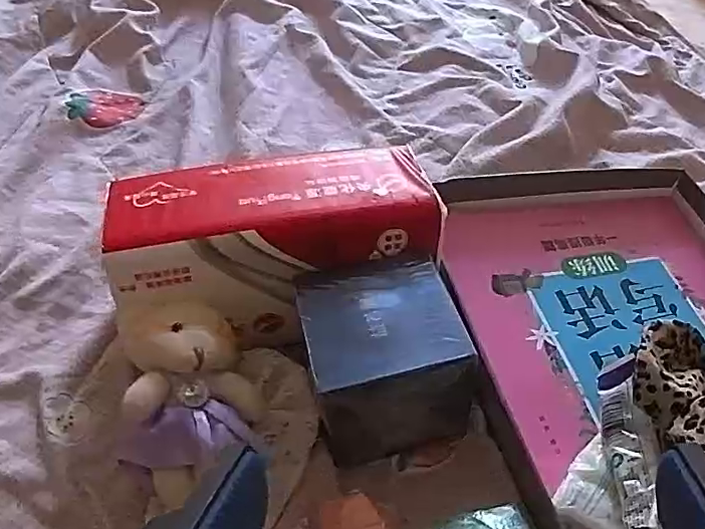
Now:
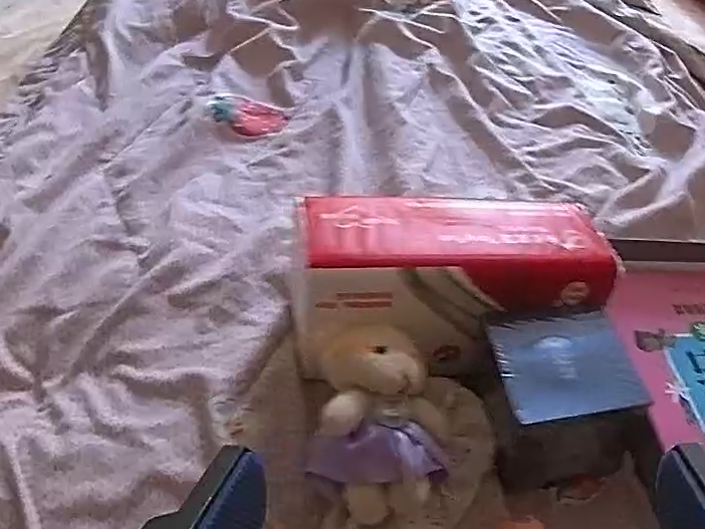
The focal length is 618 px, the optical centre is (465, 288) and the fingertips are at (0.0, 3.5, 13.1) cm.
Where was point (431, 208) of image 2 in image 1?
[240, 172]
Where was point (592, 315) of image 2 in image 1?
[419, 265]
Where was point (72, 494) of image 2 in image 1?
out of view
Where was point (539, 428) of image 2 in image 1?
[340, 395]
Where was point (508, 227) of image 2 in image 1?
[317, 180]
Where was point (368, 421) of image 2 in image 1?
[168, 402]
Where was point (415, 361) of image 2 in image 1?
[213, 336]
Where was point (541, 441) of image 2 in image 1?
[351, 408]
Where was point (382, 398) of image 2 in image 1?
[180, 377]
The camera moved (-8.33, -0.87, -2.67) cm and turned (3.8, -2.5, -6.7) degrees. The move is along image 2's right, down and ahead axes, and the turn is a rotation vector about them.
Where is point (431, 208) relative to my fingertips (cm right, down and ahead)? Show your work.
Match in image 1: (240, 172)
Lens distortion: too large to triangulate
Depth: about 34.4 cm
Right of the camera = (x - centre x) * depth / focal length = (431 - 465) * 34.4 / 618 = -1.9 cm
Down from the camera = (y - centre y) * depth / focal length = (208 - 288) * 34.4 / 618 = -4.5 cm
Offset = (right, down, depth) - fingertips = (-1.9, -4.5, 34.4) - (0.0, 3.5, 13.1) = (-1.9, -8.0, 21.3) cm
Between the fingers? no
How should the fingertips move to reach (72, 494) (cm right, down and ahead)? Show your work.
Match in image 1: out of view, so can't triangulate
Depth: about 24.2 cm
Right of the camera: about -18.9 cm
Down from the camera: about 9.9 cm
Offset = (right, down, depth) - fingertips = (-18.9, 9.9, 24.2) - (0.0, 3.5, 13.1) = (-18.9, 6.4, 11.1) cm
Between the fingers? no
